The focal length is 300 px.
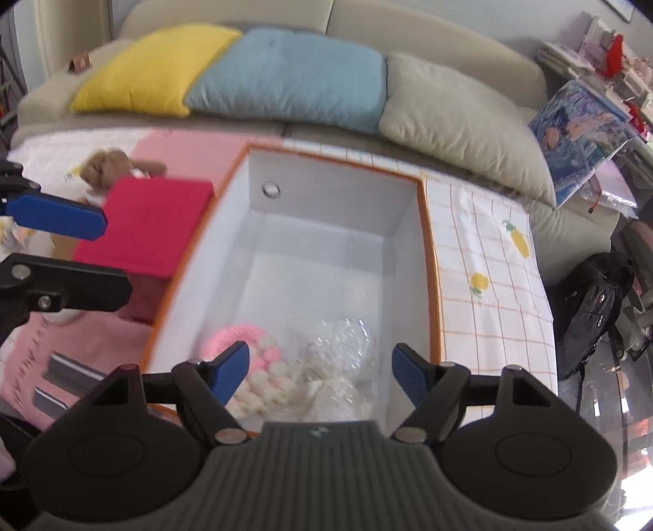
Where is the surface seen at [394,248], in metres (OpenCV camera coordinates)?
(0.102, -0.038, 0.423)

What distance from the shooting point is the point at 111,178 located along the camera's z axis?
0.318 meters

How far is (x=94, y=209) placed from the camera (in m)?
0.133

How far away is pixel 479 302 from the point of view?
404mm

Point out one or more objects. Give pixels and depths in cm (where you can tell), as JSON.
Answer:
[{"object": "red box lid", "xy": [151, 221], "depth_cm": 25.4}, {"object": "brown plush bear", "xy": [108, 163], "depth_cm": 31.1}, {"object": "black backpack", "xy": [592, 311]}]

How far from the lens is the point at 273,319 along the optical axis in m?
0.351

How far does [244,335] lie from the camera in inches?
12.03

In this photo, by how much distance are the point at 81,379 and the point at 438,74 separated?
94.7 centimetres

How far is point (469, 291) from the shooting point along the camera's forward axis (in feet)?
1.355

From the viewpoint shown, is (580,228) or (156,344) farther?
(580,228)

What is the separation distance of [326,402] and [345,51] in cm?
75.8

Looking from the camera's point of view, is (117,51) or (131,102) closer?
(131,102)

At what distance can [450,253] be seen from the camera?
45.0cm

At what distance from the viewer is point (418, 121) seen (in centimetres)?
52.9

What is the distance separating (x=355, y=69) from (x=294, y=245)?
471 millimetres

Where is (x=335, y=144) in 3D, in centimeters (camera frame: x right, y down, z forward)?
(2.9, -27.4, 60.3)

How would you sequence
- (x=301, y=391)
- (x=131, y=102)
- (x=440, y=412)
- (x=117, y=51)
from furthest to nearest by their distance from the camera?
(x=117, y=51) → (x=131, y=102) → (x=301, y=391) → (x=440, y=412)

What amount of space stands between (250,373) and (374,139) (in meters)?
0.532
